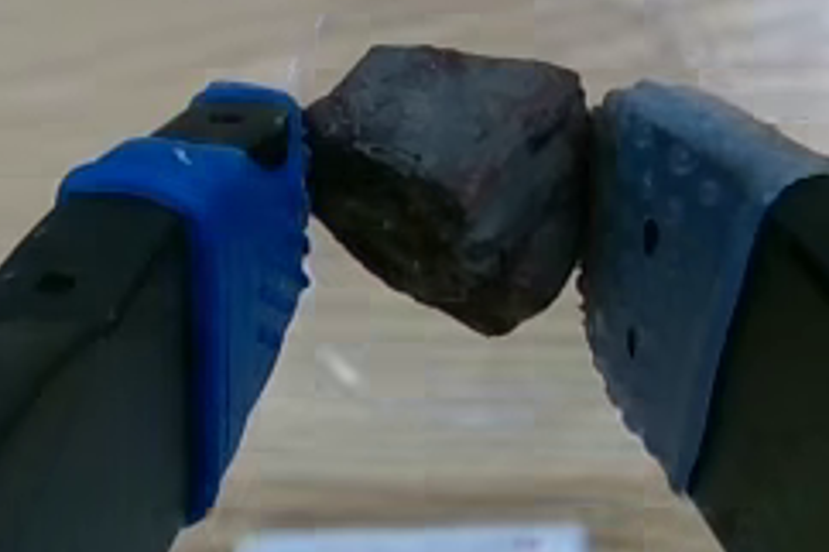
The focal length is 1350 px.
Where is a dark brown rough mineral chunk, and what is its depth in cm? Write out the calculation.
Position in the image: (447, 159)
Opposite edges: (312, 180), (585, 200)
Size in pixels = sqrt((585 - 312)^2 + (200 - 180)^2) = 274 px
True size: about 2.8 cm
Depth = focal length * true size / size in pixels = 1350 * 2.8 / 274 = 13.8 cm
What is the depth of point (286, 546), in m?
0.237
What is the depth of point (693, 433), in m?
0.125
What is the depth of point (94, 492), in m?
0.099
